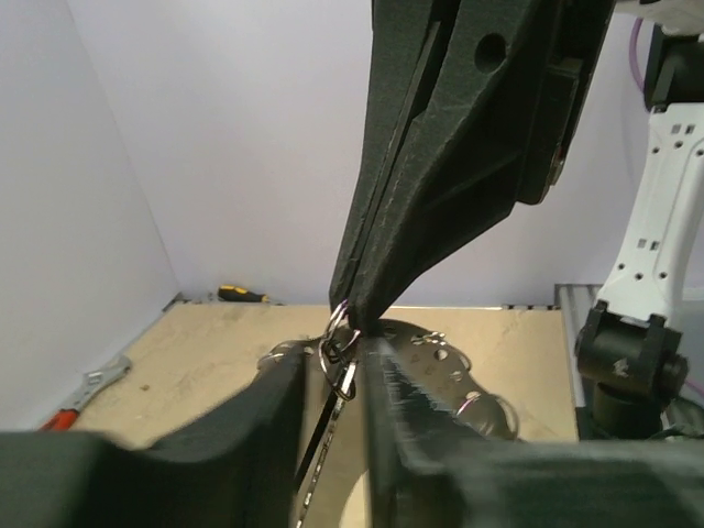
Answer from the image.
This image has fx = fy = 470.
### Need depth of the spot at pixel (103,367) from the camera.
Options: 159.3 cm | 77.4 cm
77.4 cm

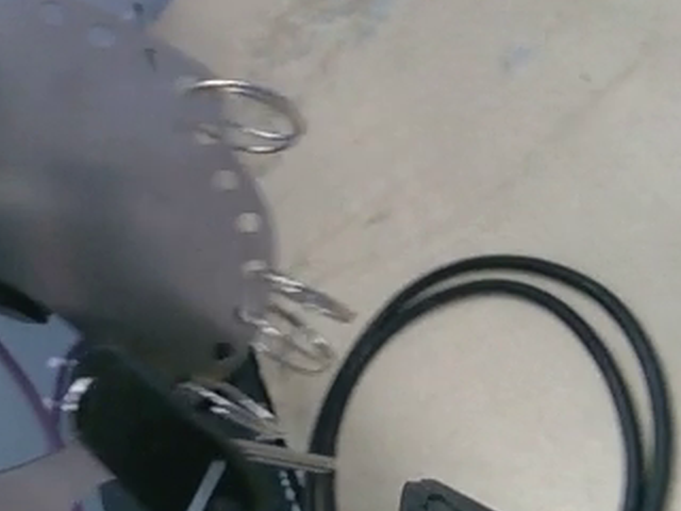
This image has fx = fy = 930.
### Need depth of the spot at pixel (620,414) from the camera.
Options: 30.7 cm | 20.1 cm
30.7 cm

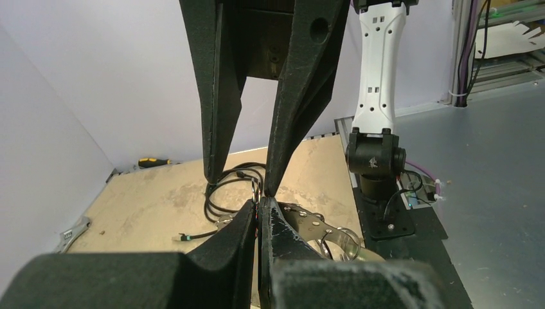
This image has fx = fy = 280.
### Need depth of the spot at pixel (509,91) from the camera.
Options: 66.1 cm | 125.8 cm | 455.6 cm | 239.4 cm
66.1 cm

